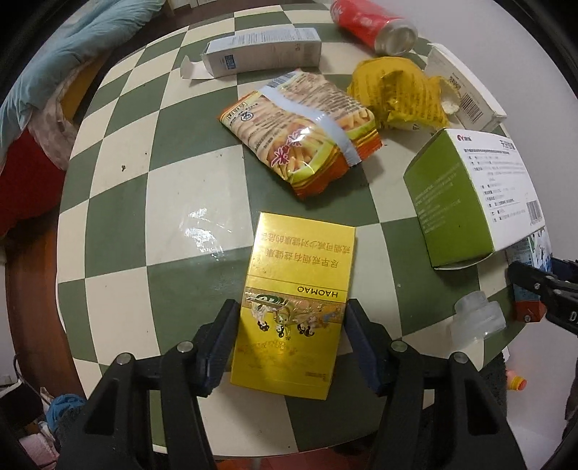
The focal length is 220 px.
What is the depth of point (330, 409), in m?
0.116
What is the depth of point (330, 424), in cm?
11.2
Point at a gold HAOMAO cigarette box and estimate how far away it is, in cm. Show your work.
Pixel: (296, 300)
Edges: (242, 297), (344, 316)
Span in pixels = sqrt((344 - 242)**2 + (316 - 297)**2) = 104 px
True span ~ 5.7 cm
Depth = focal length * true span / span in pixels = 220 * 5.7 / 104 = 12.1 cm
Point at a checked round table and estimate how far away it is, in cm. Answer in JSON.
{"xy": [119, 224], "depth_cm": 15.9}
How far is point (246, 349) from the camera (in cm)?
11.3
